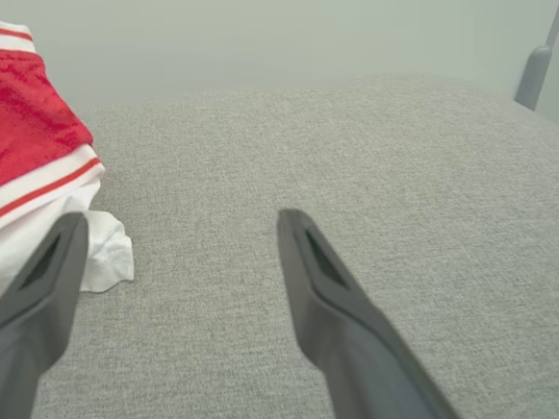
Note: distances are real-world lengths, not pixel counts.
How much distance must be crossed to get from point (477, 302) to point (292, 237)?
0.600 ft

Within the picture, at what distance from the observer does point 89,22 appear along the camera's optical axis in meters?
0.663

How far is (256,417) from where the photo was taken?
196 millimetres

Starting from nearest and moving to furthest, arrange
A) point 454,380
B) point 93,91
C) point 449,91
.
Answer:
1. point 454,380
2. point 449,91
3. point 93,91

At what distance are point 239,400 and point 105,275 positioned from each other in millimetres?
86

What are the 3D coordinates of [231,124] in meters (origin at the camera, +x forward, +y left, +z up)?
(0.386, 0.039, 0.069)

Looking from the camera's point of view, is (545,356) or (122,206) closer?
(545,356)

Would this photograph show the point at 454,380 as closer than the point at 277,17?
Yes

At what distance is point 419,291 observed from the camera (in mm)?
257

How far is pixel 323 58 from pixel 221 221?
607mm

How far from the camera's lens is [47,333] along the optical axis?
0.077m

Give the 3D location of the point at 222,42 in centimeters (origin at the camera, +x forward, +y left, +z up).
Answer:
(74.6, 8.9, 26.6)

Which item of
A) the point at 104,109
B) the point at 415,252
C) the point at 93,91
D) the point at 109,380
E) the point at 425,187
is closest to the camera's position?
the point at 109,380

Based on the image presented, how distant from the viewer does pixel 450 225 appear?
0.987ft

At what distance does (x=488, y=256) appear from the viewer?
0.933 ft

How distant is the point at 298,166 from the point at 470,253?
0.114 meters

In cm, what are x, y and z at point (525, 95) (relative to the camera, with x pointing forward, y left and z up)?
(98.9, -44.3, 21.2)

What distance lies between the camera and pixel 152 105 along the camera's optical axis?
0.415 meters

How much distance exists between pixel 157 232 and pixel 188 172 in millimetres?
65

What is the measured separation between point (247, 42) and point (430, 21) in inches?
12.08

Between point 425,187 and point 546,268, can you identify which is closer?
point 546,268

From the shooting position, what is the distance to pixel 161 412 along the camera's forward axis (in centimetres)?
19.0

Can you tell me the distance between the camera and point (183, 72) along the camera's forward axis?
2.476ft
